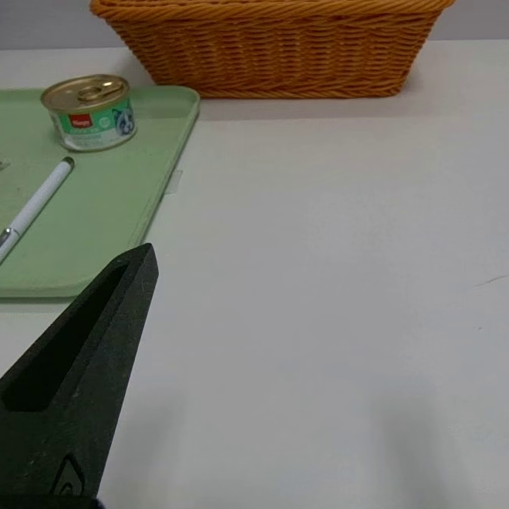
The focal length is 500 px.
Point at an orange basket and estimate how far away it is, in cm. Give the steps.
Pixel: (278, 47)
Opposite edges: (129, 49), (420, 49)
Apparent size = 420 - 129 = 291 px
Physical size ≈ 24.0 cm
Distance from the camera = focal length * physical size / apparent size = 500 * 24.0 / 291 = 41.2 cm
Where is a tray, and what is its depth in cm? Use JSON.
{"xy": [116, 209], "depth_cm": 31.8}
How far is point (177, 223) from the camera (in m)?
0.309
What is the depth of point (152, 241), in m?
0.297
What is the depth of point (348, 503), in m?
0.183
